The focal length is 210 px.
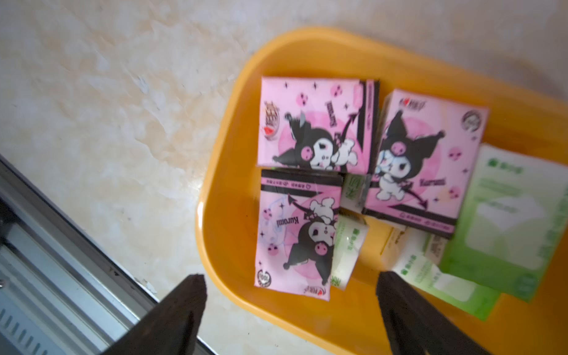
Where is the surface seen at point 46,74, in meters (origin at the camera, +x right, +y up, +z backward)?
(-0.239, 0.096, -0.210)

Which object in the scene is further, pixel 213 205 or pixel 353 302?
pixel 353 302

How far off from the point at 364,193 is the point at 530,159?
0.09 metres

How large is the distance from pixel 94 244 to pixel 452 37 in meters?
0.37

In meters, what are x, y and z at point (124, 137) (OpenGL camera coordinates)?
(-0.155, 0.036, -0.204)

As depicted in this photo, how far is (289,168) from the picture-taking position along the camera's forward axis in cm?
12.9

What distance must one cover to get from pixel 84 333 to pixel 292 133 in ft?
0.97

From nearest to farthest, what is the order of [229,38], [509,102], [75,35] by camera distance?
[509,102], [229,38], [75,35]

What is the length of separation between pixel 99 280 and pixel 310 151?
25.3 cm

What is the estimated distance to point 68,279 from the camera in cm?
22.3

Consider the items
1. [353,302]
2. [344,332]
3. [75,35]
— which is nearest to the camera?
[344,332]

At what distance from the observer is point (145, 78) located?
0.20 metres

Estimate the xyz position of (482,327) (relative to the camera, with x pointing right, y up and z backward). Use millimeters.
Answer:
(159, -112, -165)

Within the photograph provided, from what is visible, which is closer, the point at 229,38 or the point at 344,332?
the point at 344,332

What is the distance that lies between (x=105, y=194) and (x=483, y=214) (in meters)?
0.31

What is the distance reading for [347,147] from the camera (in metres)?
0.12

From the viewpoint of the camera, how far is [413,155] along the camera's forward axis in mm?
118

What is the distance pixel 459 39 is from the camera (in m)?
0.16

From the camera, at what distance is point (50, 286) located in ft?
0.74

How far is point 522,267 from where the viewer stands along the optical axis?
11.3 centimetres

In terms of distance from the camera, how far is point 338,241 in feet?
0.50

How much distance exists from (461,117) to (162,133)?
0.758ft

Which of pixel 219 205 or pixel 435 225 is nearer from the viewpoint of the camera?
pixel 435 225
